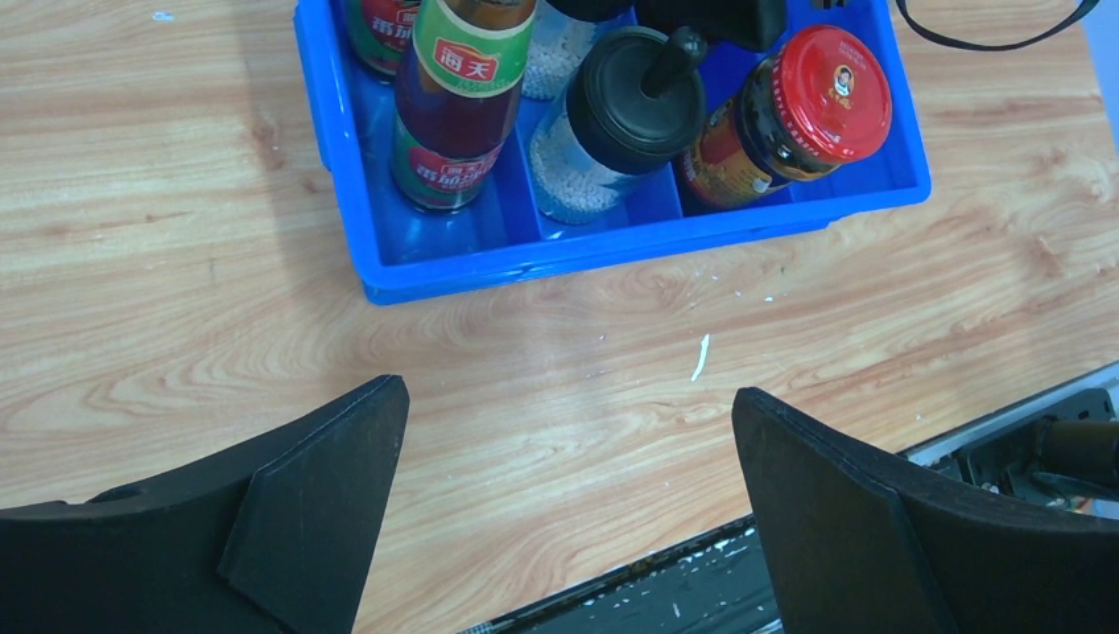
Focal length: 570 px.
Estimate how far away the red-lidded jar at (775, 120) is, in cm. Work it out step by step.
Physical size: about 5.8 cm
Edge pixels: (753, 70), (803, 181)
Size in the image = sqrt((803 - 753)^2 + (181 - 70)^2) = 122 px
Depth = focal length * physical size / size in the image = 570 * 5.8 / 122 = 27.1 cm
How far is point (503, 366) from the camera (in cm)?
33.6
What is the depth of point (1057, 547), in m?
0.048
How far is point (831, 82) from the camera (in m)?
0.256
